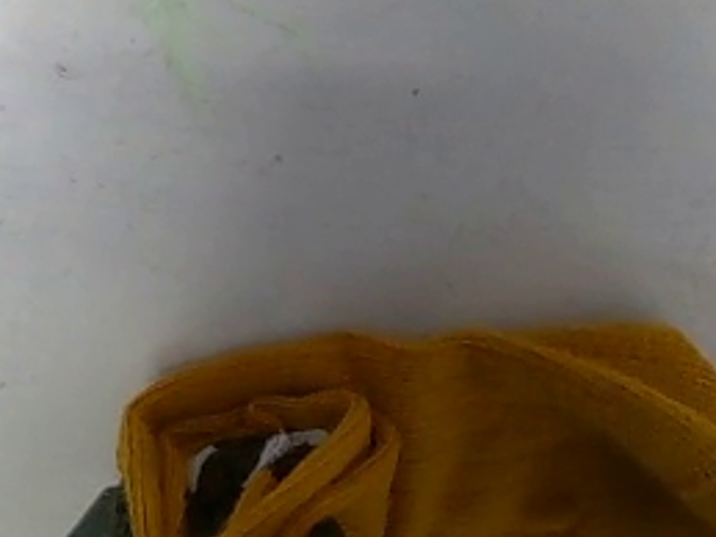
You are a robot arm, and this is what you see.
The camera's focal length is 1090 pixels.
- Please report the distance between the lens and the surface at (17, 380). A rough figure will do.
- The camera is 14 centimetres from the surface at (17, 380).
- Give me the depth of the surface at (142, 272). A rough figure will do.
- It's about 14 centimetres away.
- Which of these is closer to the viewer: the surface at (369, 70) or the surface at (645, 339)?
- That's the surface at (369, 70).
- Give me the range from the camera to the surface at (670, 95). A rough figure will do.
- 14 centimetres, roughly.
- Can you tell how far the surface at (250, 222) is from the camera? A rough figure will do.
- The surface at (250, 222) sits about 14 centimetres away.
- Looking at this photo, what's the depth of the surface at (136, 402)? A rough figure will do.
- The depth is 14 centimetres.
